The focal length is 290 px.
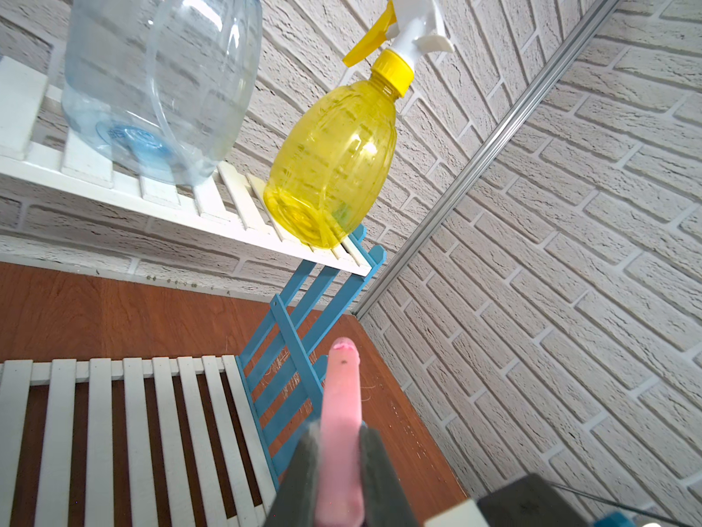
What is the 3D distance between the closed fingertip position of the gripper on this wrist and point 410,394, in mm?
727

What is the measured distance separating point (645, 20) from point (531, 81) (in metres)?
0.19

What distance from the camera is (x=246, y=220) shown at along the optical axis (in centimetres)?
17.8

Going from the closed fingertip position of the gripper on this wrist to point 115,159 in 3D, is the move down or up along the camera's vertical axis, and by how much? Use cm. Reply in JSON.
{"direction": "up", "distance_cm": 10.0}

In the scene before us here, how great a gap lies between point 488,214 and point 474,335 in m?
0.26

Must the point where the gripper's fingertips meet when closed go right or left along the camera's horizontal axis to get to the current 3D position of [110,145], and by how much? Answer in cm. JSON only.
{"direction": "left", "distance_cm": 11.0}

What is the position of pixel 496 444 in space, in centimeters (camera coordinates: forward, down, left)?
(61.4, 35.2, -30.0)

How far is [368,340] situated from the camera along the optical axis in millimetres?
701

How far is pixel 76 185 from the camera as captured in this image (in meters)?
0.12

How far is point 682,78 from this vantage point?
54.2 cm

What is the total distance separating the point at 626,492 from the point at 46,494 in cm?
76.0

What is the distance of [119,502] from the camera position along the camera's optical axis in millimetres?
241

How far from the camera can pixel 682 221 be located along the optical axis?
1.669 ft

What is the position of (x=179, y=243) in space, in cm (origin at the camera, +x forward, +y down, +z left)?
(44.3, -2.8, 26.3)

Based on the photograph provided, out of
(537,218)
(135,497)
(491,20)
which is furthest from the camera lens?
(537,218)

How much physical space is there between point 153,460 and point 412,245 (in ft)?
2.17

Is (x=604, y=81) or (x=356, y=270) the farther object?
(x=604, y=81)

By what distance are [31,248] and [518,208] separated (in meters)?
0.83

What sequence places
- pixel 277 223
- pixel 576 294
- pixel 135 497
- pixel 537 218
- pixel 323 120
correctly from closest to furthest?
1. pixel 323 120
2. pixel 277 223
3. pixel 135 497
4. pixel 576 294
5. pixel 537 218

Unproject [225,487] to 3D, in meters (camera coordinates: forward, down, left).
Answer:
(0.300, 0.221, 0.133)

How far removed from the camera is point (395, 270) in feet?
2.70

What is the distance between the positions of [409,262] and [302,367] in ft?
1.86

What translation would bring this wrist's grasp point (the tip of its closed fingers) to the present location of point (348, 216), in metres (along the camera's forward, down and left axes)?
(0.114, -0.083, -0.001)

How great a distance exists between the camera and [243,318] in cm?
51.9

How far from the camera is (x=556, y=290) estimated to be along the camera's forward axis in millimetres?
594

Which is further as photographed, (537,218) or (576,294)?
(537,218)

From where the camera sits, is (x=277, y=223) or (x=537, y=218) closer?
(x=277, y=223)
